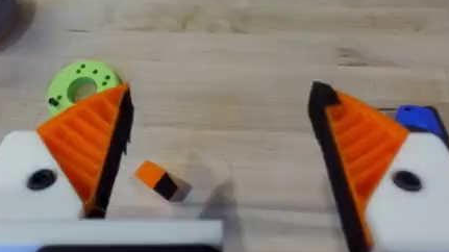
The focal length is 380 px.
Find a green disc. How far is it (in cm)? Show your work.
Pixel: (86, 77)
Endpoints: (47, 96), (108, 67)
Size in pixels = sqrt((108 - 47)^2 + (96 - 67)^2) = 68 px
Actual size ≈ 8.1 cm
Depth = focal length * actual size / size in pixels = 380 * 8.1 / 68 = 45.3 cm
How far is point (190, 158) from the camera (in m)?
0.440
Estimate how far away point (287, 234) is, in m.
0.398
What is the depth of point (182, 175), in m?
0.432
